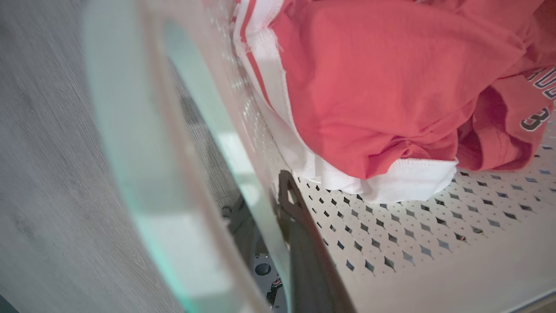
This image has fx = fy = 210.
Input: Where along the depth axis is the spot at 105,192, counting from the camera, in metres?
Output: 0.442
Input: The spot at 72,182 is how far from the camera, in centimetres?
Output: 42.8
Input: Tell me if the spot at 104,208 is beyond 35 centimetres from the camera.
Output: yep
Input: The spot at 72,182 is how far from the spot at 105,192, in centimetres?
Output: 6.9
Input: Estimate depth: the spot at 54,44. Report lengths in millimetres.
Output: 351
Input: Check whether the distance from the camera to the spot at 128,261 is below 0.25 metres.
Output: nope
